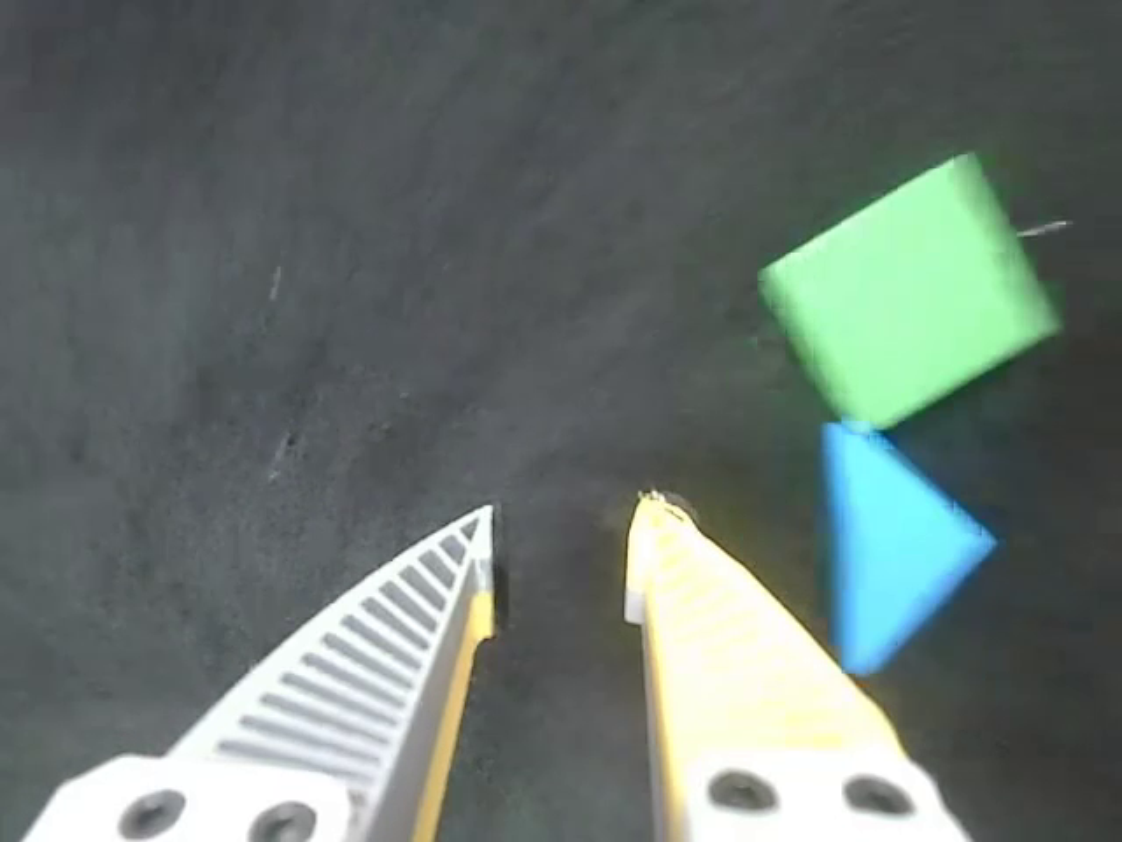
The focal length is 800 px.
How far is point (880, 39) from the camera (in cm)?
15.2
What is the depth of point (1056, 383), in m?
0.16
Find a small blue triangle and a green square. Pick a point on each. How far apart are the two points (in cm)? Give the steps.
Small blue triangle: at (905, 548), depth ≈ 15.1 cm
Green square: at (917, 293), depth ≈ 14.5 cm
Offset in the image plane ≈ 4.7 cm
Depth offset = 15.1 - 14.5 = 0.6 cm
Distance = sqrt(offset in the image plane^2 + depth offset^2) = sqrt(4.7^2 + 0.6^2) = 4.7 cm
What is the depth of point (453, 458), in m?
0.16
